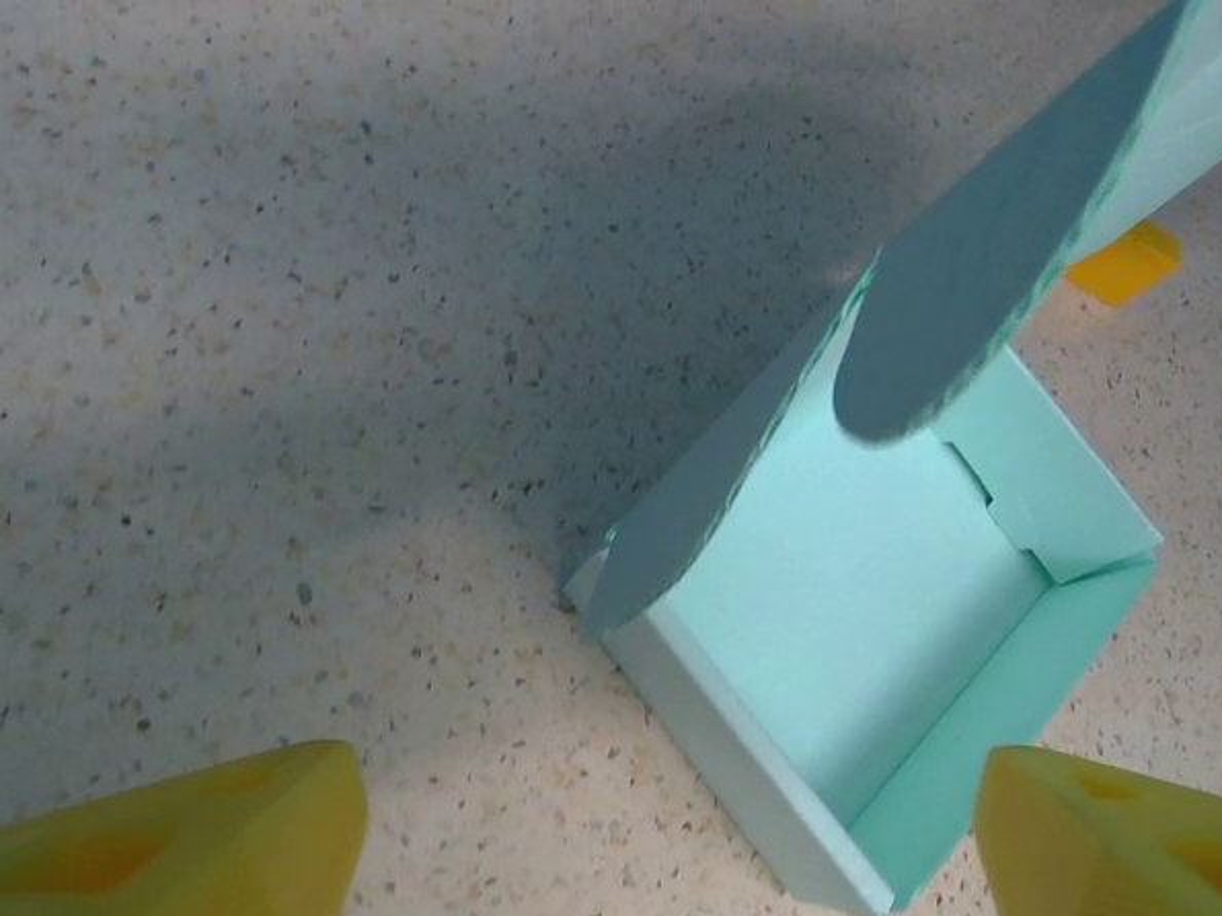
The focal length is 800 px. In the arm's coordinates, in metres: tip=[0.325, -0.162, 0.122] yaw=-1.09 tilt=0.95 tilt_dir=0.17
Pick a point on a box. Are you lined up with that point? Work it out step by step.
Box: at (863, 617)
Where the gripper would land if lowered straight down: (483, 811)
Error right in the picture: about 0.110 m
Error up in the picture: about 0.058 m
Picture right, in the arm's axes = (cos(yaw), sin(yaw)) = (cos(-1.09), sin(-1.09)) = (0.462, -0.887)
Picture up, in the arm's axes = (-sin(yaw), cos(yaw)) = (0.887, 0.462)
Move = error right * picture right + error up * picture up = 0.110 * (0.462, -0.887) + 0.058 * (0.887, 0.462) = (0.102, -0.071) m
Goal = tip + move = (0.325, -0.162) + (0.102, -0.071) = (0.427, -0.233) m
Distance to move = sqrt(0.102^2 + (-0.071)^2) = 0.124 m
Lined up (within 0.02 m)? 0.124 >= 0.02, so no
